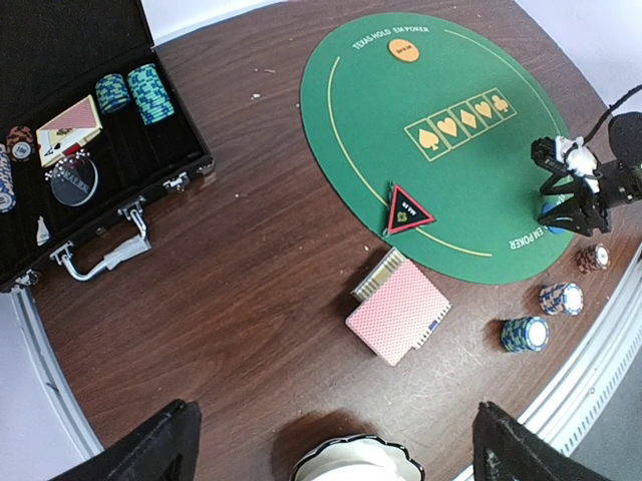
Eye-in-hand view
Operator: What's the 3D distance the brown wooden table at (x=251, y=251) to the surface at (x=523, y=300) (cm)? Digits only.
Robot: 34.1
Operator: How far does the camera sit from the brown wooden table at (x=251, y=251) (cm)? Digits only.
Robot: 34.4
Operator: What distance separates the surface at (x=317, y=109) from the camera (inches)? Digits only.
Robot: 15.7
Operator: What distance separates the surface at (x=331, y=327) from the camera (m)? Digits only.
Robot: 0.339
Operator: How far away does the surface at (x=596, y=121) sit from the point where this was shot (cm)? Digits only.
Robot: 53.1
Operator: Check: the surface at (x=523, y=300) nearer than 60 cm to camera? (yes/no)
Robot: Yes
